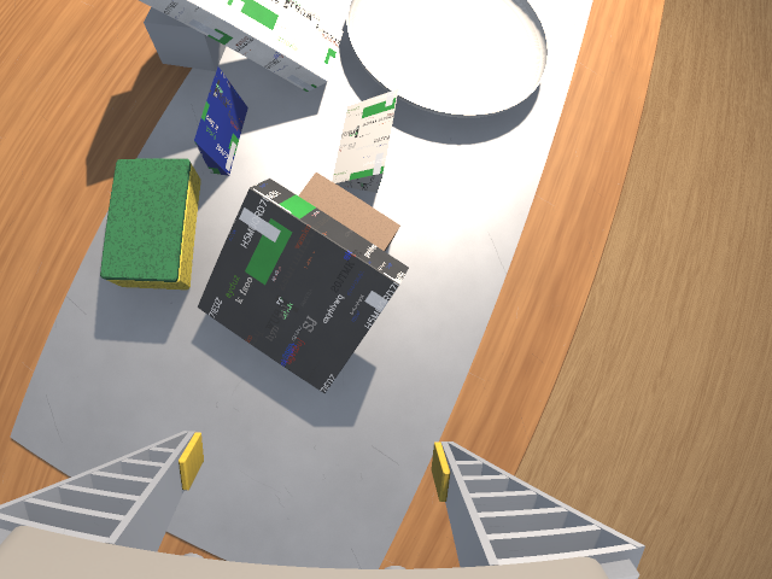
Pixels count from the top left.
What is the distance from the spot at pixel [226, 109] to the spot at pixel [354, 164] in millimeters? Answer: 102
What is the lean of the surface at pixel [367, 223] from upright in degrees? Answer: 90
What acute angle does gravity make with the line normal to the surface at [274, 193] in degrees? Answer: 52
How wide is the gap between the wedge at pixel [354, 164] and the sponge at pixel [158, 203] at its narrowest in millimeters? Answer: 99
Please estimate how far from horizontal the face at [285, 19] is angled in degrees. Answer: 37
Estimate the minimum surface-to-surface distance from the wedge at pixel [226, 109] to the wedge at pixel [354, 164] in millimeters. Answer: 77
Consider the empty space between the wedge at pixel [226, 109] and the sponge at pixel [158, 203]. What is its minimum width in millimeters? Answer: 9
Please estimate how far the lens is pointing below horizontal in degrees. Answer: 78
